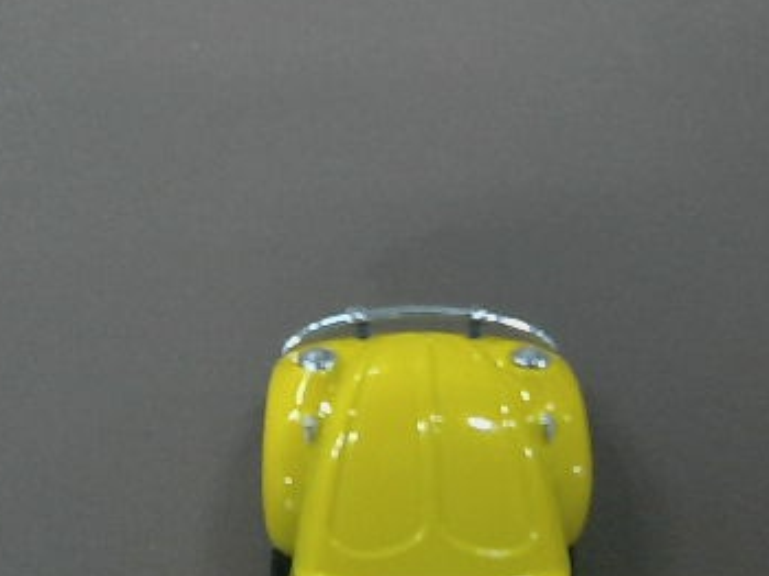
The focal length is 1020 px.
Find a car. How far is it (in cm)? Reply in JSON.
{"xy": [425, 442], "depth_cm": 13.4}
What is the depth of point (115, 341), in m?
0.18
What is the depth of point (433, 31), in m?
0.20
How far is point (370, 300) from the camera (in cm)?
18.3
